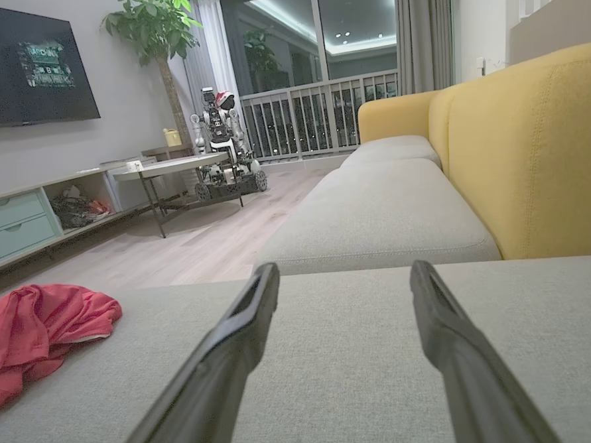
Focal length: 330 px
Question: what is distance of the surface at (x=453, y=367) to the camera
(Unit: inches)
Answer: ~2.7 inches.

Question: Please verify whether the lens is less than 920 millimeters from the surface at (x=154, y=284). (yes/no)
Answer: No.

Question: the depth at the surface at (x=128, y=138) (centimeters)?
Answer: ~331.8 centimeters.

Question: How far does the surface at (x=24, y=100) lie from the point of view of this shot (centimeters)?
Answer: ~242.9 centimeters.

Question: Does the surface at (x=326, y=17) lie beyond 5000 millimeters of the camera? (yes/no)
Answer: No.

